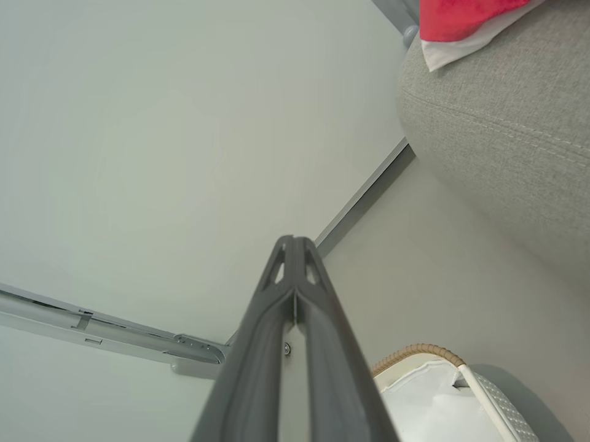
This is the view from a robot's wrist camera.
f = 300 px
Ranking the spot at pixel (110, 212) and the spot at pixel (157, 104) by depth, the farther comes out as the spot at pixel (110, 212).
The real-world distance between the spot at pixel (156, 161) and the spot at pixel (549, 186) is approximately 63 cm.
The spot at pixel (206, 283) is at a depth of 81 cm.
Comparing the spot at pixel (156, 161) and the spot at pixel (150, 30), the more distant object is the spot at pixel (156, 161).
When the spot at pixel (549, 186) and the spot at pixel (340, 164) are compared by distance to the camera, the closer is the spot at pixel (549, 186).
A straight line from the spot at pixel (110, 212) to the spot at pixel (150, 30) would be 38 cm long.
The segment joining the spot at pixel (206, 283) and the spot at pixel (157, 104) has a length of 47 cm.
